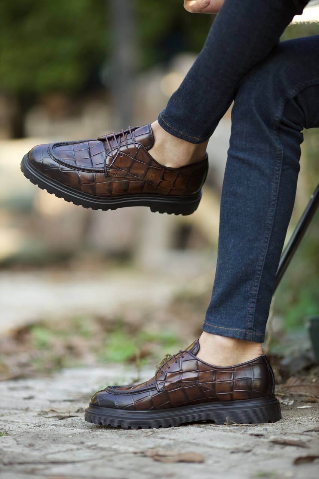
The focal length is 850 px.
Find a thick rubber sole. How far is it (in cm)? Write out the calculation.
Pixel: (190, 415)
Edge pixels: (85, 419), (279, 410)
Size in the image = √((279 - 85)² + (419 - 410)²) = 194 px
Physical size ≈ 29.0 cm
Depth = focal length · physical size / size in the image = 850 · 29.0 / 194 = 127.1 cm
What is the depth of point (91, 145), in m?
1.392
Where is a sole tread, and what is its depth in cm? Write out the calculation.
Pixel: (91, 205)
Edge pixels: (25, 176), (191, 212)
Size in the image = √((191 - 25)² + (212 - 176)²) = 170 px
Physical size ≈ 28.0 cm
Depth = focal length · physical size / size in the image = 850 · 28.0 / 170 = 140.0 cm
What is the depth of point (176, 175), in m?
1.374
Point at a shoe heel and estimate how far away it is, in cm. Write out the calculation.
Pixel: (251, 413)
Edge pixels: (212, 418), (280, 408)
Size in the image = √((280 - 212)² + (418 - 408)²) = 69 px
Physical size ≈ 10.1 cm
Depth = focal length · physical size / size in the image = 850 · 10.1 / 69 = 124.4 cm
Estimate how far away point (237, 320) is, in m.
1.240
